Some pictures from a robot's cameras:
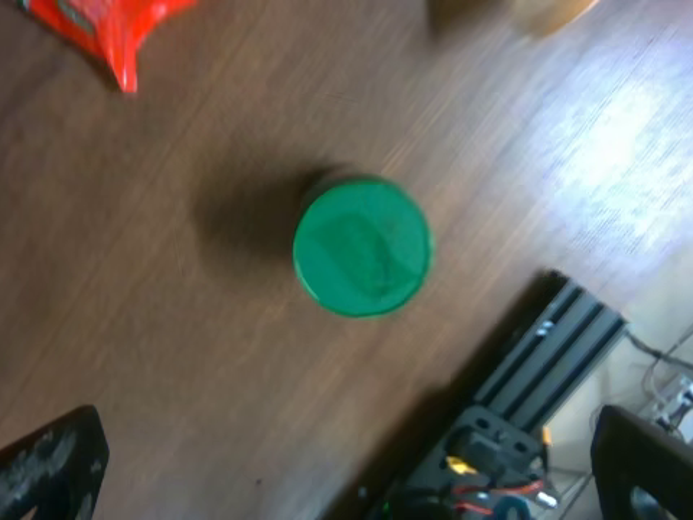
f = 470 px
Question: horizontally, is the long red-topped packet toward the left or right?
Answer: Left.

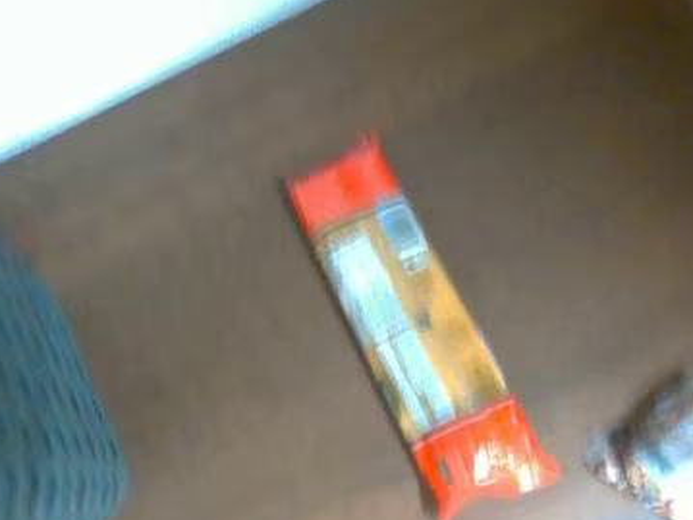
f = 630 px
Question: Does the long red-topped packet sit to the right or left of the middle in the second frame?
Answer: Right.

